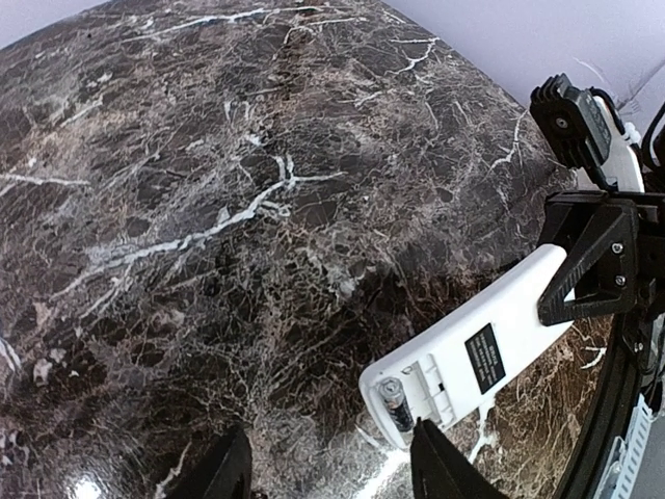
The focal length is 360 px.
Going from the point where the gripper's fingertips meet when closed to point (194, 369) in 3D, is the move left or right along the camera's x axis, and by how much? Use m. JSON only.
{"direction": "left", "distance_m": 0.075}

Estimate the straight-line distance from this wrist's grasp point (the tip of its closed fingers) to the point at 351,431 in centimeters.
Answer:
11.4

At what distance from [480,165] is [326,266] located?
213 millimetres

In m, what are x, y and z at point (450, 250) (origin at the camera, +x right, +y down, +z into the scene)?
(0.101, -0.001, 0.274)

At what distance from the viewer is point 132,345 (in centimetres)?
18.0

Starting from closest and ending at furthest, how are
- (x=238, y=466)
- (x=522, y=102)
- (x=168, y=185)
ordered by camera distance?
(x=238, y=466), (x=168, y=185), (x=522, y=102)

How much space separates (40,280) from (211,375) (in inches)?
5.06

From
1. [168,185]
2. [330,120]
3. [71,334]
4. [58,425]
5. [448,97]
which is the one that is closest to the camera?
[58,425]

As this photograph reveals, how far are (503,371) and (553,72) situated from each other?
0.52 m

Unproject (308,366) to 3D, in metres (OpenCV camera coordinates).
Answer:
(-0.009, 0.068, 0.205)

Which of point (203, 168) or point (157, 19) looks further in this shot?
point (157, 19)

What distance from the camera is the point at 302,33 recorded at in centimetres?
36.5

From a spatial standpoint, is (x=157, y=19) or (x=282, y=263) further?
(x=157, y=19)

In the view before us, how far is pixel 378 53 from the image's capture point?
0.39 metres

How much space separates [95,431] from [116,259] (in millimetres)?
106

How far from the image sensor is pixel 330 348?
0.21m

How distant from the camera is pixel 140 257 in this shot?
205mm

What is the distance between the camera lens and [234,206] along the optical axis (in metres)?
0.24

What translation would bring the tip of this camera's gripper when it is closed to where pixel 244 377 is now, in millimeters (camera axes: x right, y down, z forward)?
(-48, 18, 99)

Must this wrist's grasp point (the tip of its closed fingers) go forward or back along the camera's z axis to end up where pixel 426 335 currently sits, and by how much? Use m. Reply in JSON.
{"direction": "forward", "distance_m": 0.063}

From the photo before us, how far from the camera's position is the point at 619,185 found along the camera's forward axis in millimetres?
168

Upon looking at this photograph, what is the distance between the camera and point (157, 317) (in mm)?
192

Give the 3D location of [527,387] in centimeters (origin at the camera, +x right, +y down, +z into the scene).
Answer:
(16.1, 10.8, 23.7)

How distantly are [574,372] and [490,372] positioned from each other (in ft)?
0.59

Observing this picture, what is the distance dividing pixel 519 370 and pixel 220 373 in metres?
0.16

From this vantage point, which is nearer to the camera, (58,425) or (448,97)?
(58,425)

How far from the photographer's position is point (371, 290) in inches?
9.39
